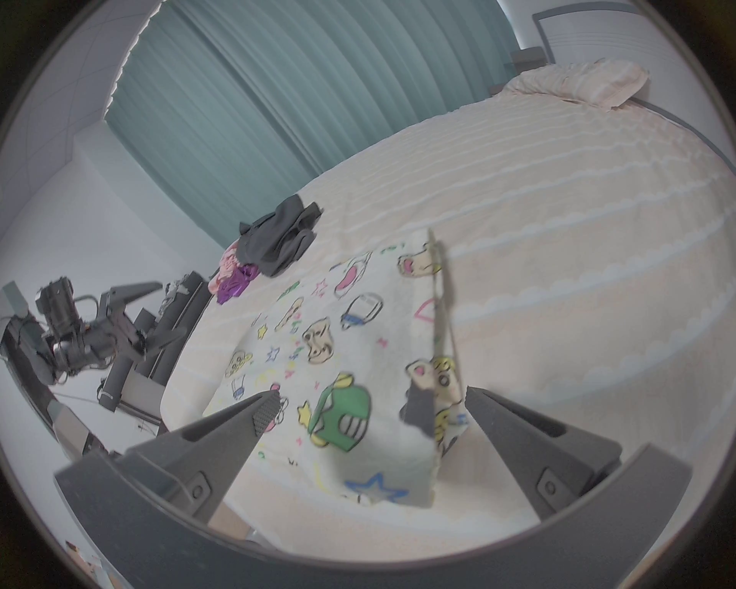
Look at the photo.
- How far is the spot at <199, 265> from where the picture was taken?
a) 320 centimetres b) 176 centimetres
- b) 176 centimetres
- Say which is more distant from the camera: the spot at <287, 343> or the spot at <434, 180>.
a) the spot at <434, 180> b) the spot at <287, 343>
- a) the spot at <434, 180>
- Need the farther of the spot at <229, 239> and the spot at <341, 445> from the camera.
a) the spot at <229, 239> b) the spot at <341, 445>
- a) the spot at <229, 239>
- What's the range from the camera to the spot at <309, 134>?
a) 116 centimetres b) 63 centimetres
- a) 116 centimetres
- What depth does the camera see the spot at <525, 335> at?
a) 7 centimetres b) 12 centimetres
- b) 12 centimetres
